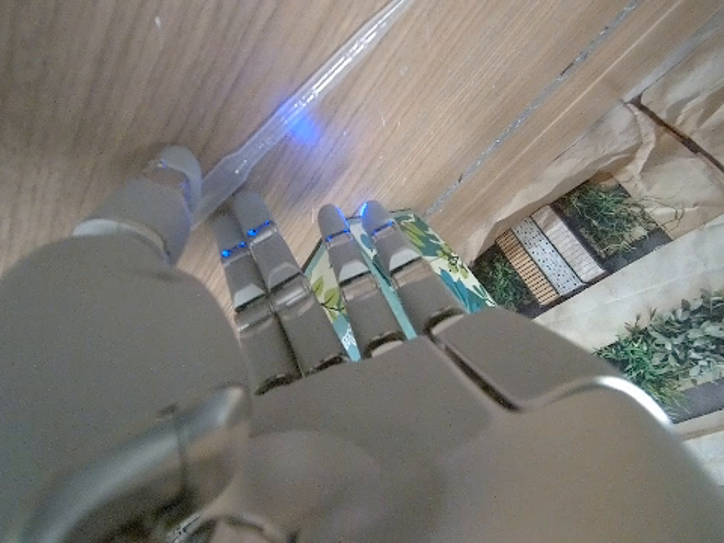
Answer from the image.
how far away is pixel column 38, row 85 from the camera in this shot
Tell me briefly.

The depth of pixel column 38, row 85 is 8.3 cm.

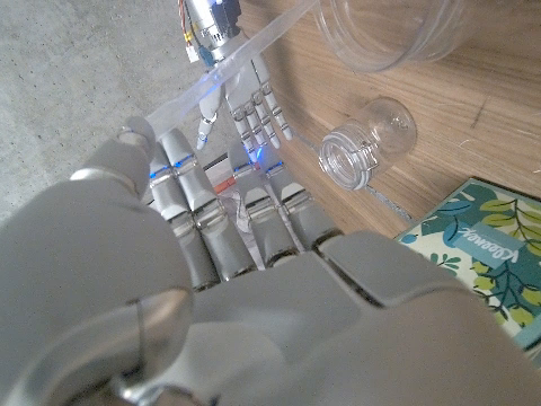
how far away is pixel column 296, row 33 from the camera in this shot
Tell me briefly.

The depth of pixel column 296, row 33 is 41.2 cm.

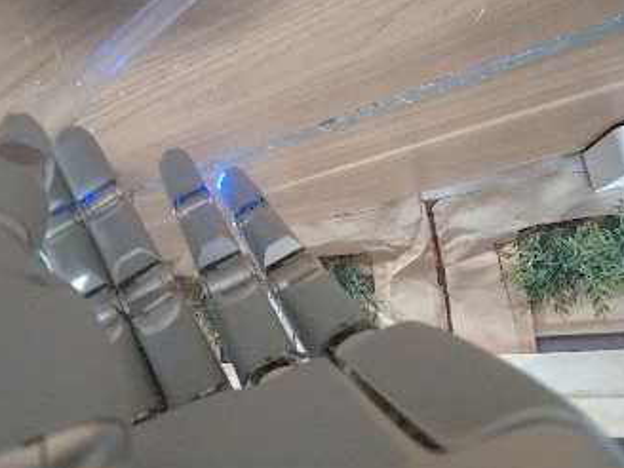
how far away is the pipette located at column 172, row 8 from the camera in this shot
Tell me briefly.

The depth of the pipette located at column 172, row 8 is 18.4 cm.

